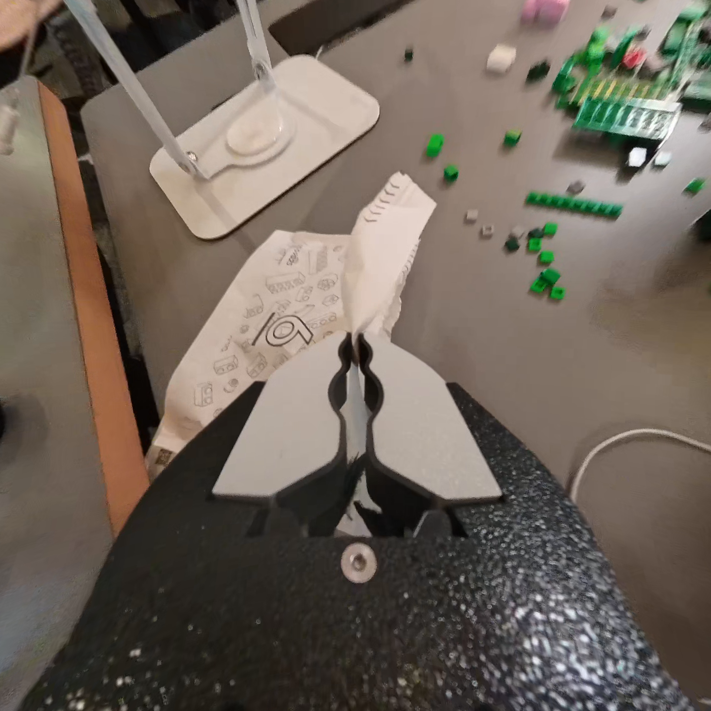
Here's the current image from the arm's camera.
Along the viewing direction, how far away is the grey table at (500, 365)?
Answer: Roughly 203 mm from the viewpoint.
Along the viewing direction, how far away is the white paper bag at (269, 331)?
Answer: It's 224 mm away.
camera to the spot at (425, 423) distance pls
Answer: 81 mm, roughly.
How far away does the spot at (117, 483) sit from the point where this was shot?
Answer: 179 mm.
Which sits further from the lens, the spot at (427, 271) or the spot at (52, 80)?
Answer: The spot at (52, 80), by depth.
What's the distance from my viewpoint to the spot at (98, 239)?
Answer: Its depth is about 322 mm.
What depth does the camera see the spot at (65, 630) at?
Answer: Depth: 149 mm.
